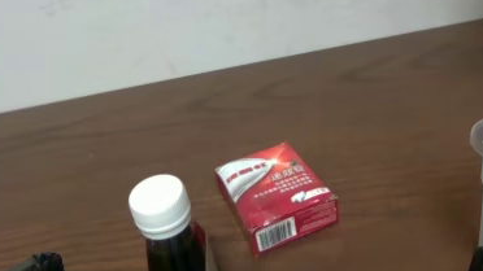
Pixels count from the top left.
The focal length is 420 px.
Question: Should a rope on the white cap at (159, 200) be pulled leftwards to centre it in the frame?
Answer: no

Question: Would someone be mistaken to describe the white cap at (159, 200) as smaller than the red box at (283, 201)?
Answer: no

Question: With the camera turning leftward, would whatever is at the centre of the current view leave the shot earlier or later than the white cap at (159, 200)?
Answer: earlier

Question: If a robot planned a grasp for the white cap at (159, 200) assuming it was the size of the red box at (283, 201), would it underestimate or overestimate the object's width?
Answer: overestimate

